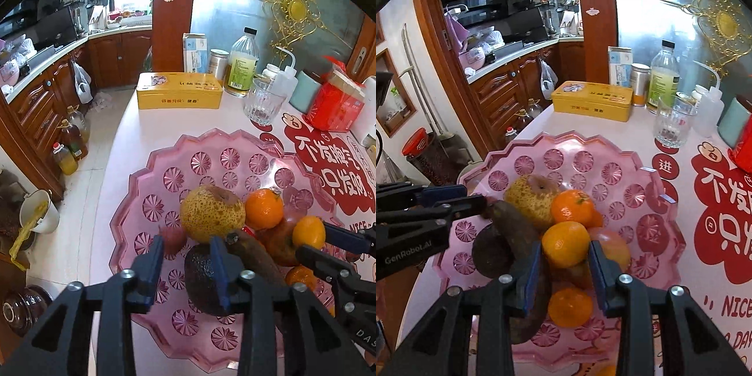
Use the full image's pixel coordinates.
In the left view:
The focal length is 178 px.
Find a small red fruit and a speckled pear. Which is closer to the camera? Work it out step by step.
Small red fruit: at (172, 241), depth ≈ 18.7 cm
Speckled pear: at (211, 216), depth ≈ 16.4 cm
Compare the depths: 16.4 < 18.7
Answer: speckled pear
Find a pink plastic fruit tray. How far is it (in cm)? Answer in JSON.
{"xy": [243, 162], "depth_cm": 23.5}
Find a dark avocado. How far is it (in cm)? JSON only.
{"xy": [203, 280], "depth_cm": 13.7}
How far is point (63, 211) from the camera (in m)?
0.963
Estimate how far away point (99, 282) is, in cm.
18.2
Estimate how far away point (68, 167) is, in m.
1.047
